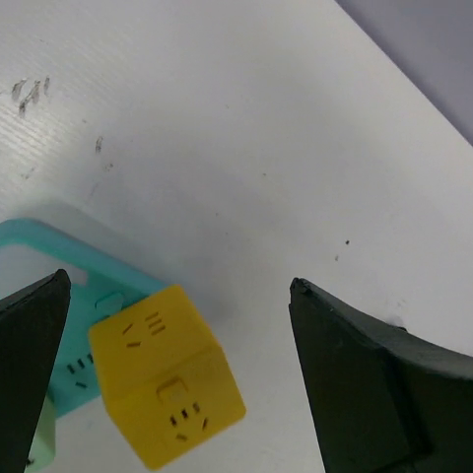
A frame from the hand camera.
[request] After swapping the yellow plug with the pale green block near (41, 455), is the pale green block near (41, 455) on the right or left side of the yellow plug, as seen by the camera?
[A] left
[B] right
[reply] B
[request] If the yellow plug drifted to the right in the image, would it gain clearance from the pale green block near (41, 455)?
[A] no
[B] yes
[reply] B
